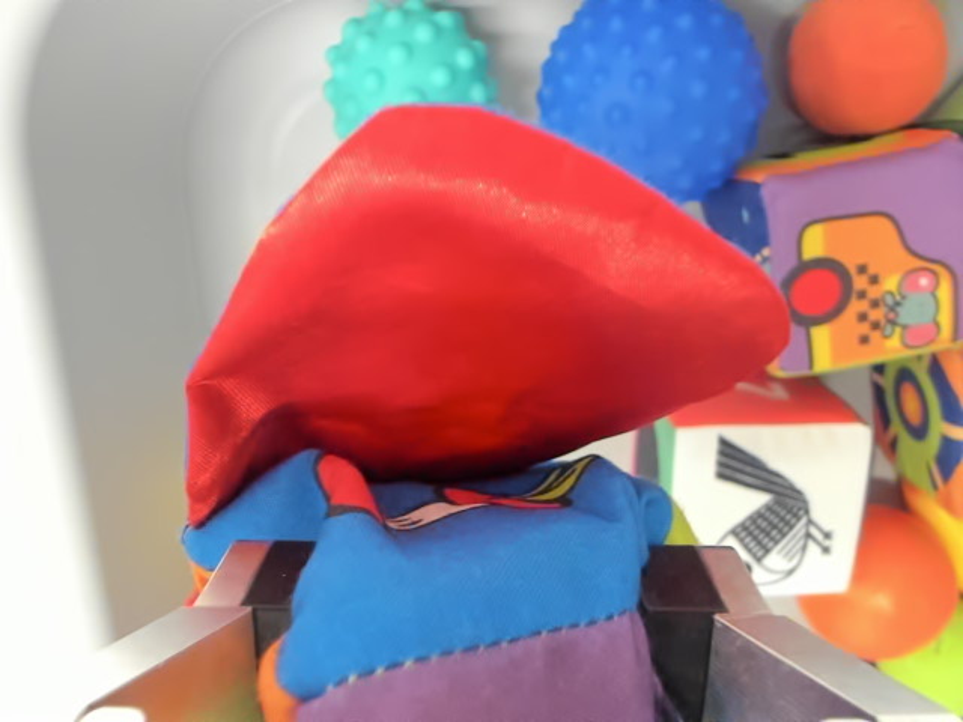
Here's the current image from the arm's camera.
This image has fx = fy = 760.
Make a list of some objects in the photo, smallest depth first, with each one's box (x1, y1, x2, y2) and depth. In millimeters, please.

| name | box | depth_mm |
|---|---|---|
| blue spiky ball | [539, 0, 767, 202] | 261 |
| colorful patterned cube | [704, 129, 963, 376] | 275 |
| teal spiky ball | [325, 0, 497, 137] | 278 |
| orange ball | [788, 0, 948, 135] | 289 |
| colorful patterned cube | [656, 378, 873, 596] | 305 |
| white plastic bin | [0, 0, 578, 680] | 308 |
| colorful patterned cube | [873, 350, 963, 588] | 327 |
| orange ball | [799, 505, 958, 662] | 337 |

